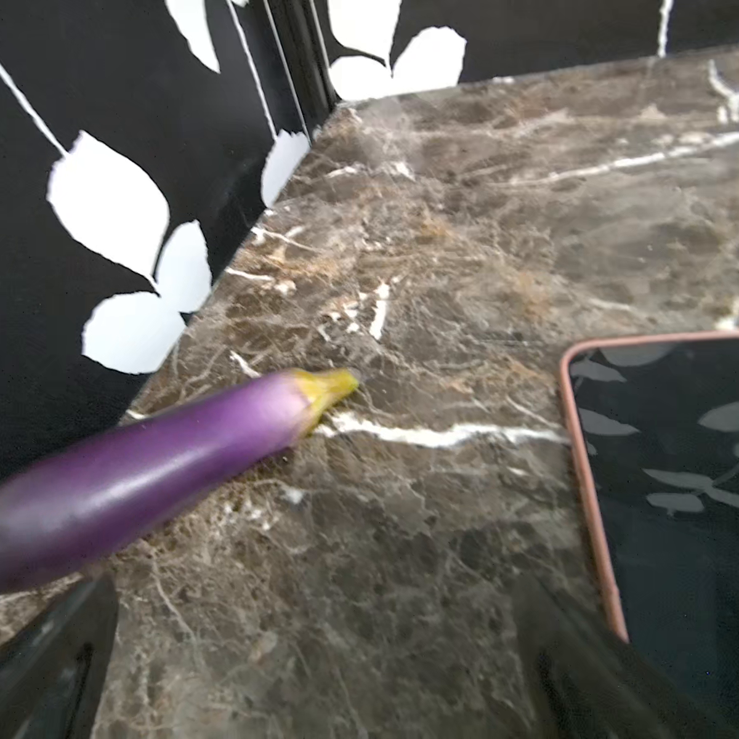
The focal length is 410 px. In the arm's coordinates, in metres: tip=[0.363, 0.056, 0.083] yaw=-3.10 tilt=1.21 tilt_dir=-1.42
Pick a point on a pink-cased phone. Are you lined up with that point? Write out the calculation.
Pink-cased phone: at (611, 598)
Where the gripper would land if it went straight down: (369, 648)
Gap right in the image: about 0.080 m
Gap up in the image: about 0.009 m
Image right, in the arm's axes = (cos(yaw), sin(yaw)) = (cos(-3.10), sin(-3.10)) = (-0.999, -0.042)
Image up, in the arm's axes = (-sin(yaw), cos(yaw)) = (0.042, -0.999)
Move = gap right * image right + gap up * image up = 0.080 * (-0.999, -0.042) + 0.009 * (0.042, -0.999) = (-0.080, -0.012) m
Target = tip + move = (0.363, 0.056) + (-0.080, -0.012) = (0.283, 0.044) m
Length of the move = sqrt((-0.080)^2 + (-0.012)^2) = 0.081 m
Lined up (within 0.02 m)? 0.081 >= 0.02, so no
